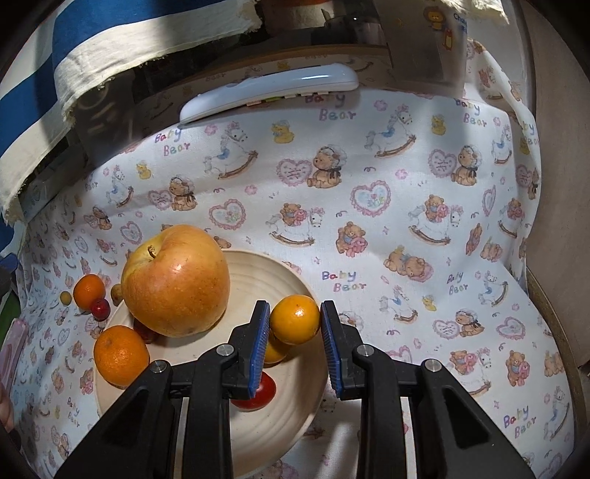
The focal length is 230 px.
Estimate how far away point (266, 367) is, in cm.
13.5
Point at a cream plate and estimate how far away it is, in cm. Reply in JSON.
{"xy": [263, 434], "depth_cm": 9.7}
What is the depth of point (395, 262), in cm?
20.0
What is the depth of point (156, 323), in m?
0.120
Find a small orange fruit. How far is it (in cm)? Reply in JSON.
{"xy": [295, 315], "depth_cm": 11.0}
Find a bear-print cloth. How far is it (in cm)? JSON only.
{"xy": [400, 203], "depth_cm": 18.0}
